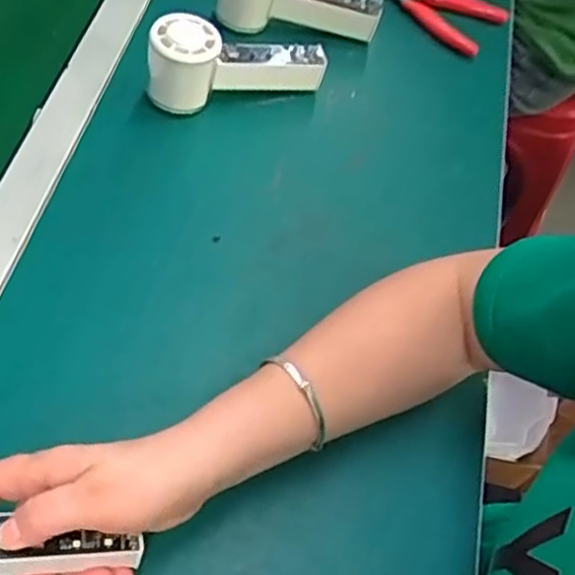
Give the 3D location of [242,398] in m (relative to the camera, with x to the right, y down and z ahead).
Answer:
(-0.026, 0.063, 0.381)

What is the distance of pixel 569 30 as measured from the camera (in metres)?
1.007

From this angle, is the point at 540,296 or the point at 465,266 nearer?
the point at 540,296

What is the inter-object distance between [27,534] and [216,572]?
0.398 ft

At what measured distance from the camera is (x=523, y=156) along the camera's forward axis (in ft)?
3.806

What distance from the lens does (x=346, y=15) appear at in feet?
2.150

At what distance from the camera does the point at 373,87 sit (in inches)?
25.56

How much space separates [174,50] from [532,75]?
66.3 cm

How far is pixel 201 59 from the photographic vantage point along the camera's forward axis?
21.92 inches

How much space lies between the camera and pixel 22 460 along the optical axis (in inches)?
13.35

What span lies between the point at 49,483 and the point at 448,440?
0.249 metres

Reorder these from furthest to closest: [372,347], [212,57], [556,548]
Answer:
[212,57]
[372,347]
[556,548]

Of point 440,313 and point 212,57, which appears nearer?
point 440,313

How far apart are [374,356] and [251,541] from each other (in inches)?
5.21

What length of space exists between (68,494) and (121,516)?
0.028 meters

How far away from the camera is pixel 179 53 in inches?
21.63

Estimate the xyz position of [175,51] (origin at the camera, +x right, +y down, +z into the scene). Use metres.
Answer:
(-0.089, -0.182, 0.548)

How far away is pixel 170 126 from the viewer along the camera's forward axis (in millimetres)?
588

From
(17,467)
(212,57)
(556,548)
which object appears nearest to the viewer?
(556,548)

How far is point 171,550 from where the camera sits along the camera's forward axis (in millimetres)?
386

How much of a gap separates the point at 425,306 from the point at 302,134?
26.6cm

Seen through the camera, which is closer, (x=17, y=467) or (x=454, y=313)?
(x=17, y=467)

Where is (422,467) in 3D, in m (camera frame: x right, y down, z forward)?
(0.083, 0.112, 0.429)
